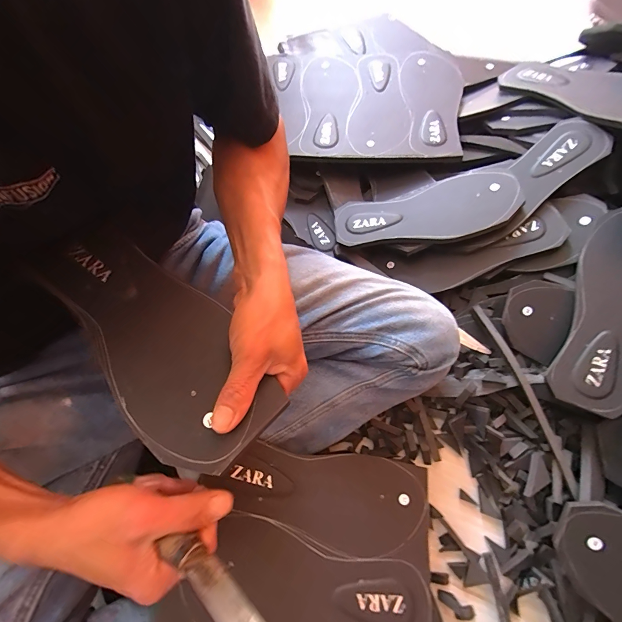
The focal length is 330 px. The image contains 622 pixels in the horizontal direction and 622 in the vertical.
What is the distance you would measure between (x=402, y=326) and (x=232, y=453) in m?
0.211

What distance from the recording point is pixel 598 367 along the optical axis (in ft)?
1.253

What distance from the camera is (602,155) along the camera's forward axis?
0.426 meters

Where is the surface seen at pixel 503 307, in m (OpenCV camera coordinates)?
(0.265, -0.005, 0.461)

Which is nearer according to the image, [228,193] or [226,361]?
[226,361]

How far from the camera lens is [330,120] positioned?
551 millimetres

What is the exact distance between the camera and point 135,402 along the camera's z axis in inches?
9.55

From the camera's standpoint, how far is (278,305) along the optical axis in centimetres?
24.7

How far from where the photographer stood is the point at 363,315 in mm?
364

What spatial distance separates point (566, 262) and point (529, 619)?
1.390ft

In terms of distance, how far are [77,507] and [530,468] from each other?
45.5 centimetres

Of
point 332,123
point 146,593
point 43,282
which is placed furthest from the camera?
point 332,123

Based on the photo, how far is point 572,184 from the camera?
0.442 m

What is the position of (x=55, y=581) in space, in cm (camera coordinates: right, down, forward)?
(-22.5, 23.8, 29.4)

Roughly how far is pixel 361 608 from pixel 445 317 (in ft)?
0.982

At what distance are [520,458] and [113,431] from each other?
0.467 m

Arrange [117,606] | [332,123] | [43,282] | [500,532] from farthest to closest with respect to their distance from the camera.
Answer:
[332,123], [500,532], [117,606], [43,282]

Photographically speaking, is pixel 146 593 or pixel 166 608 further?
pixel 166 608

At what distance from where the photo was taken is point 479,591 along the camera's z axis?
38.8cm

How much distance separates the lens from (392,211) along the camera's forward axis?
49.4 centimetres

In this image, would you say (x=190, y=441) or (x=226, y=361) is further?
(x=226, y=361)

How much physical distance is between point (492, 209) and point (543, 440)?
0.298 metres

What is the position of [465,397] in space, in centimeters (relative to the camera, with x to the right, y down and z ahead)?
(19.5, 10.9, 42.3)
